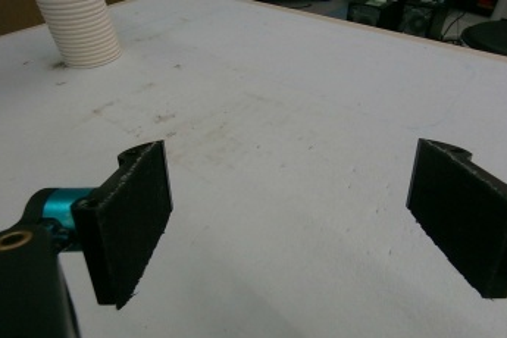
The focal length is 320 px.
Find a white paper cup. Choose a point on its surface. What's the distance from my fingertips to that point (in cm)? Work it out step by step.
Where the fingertips would meet: pixel (289, 194), depth ≈ 11.2 cm
White paper cup: pixel (77, 18), depth ≈ 36.6 cm
Forward = object depth − fingertip depth = 36.6 − 11.2 = 25.4 cm
Right of the fingertips ≈ -22.5 cm
Down from the fingertips ≈ -18.9 cm
Distance = √(forward² + right² + down²) = √(25.4² + (-22.5)² + (-18.9)²) = 38.8 cm
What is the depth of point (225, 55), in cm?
41.6
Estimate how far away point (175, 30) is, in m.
0.487
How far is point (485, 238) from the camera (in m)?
0.077
